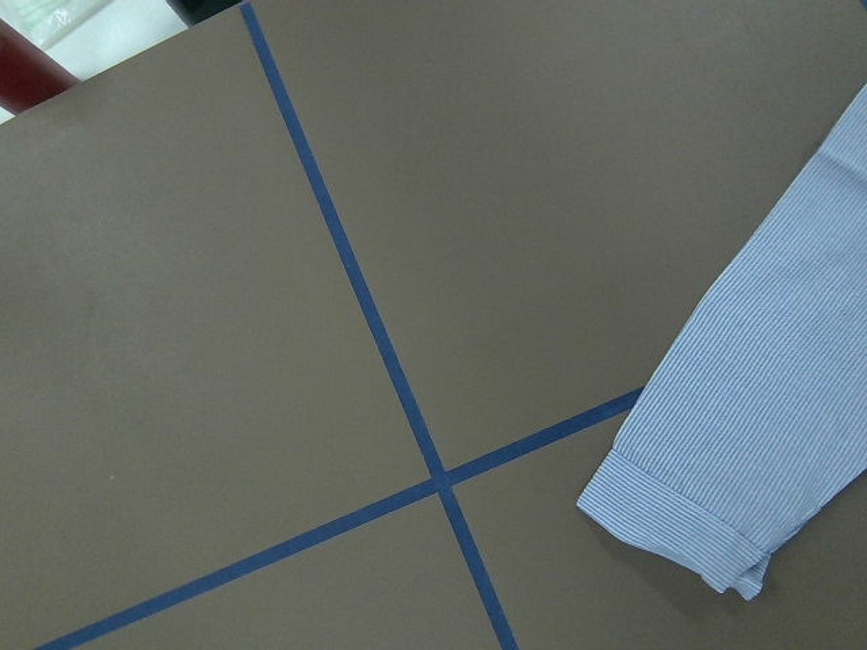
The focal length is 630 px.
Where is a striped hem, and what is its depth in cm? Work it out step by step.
Location: (648, 515)
Endpoints: (662, 555), (695, 504)
Apparent size = sqrt((695 - 662)^2 + (555 - 504)^2) = 61 px
True size: about 3.7 cm
Distance from the camera = focal length * true size / apparent size = 630 * 3.7 / 61 = 38.2 cm
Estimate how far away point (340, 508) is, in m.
0.427
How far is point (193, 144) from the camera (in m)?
0.485
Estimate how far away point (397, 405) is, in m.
0.432
